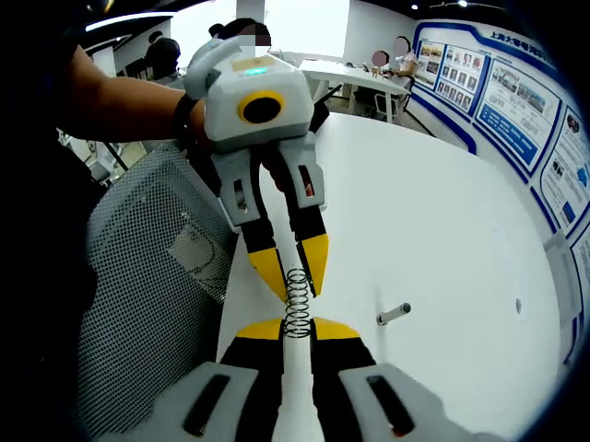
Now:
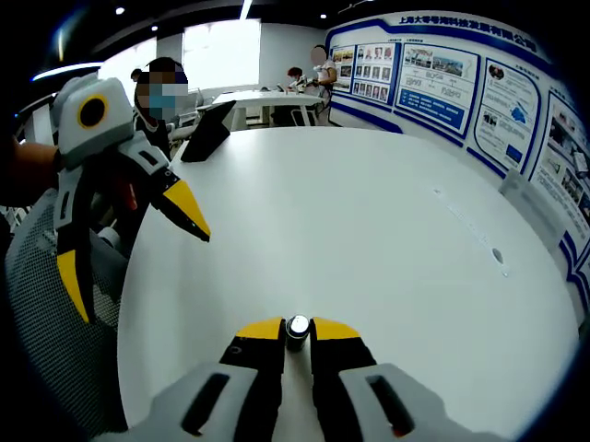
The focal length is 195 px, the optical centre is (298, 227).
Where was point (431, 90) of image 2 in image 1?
[512, 116]
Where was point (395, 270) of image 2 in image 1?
[450, 287]
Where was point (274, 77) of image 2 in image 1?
[359, 55]
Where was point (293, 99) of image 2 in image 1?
[379, 85]
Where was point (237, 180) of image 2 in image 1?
[346, 171]
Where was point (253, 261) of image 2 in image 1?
[362, 252]
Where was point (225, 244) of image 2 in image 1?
[340, 231]
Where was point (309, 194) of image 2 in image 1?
[404, 204]
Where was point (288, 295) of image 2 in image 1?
[383, 284]
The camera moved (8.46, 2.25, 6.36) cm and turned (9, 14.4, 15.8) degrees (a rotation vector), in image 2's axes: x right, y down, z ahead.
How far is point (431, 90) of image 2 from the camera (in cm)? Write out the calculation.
Match in image 1: (512, 116)
Lens distortion: too large to triangulate
Depth ≈ 143.9 cm
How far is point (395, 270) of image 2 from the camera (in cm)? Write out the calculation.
Match in image 1: (450, 287)
Lens distortion: too large to triangulate
Depth ≈ 20.7 cm
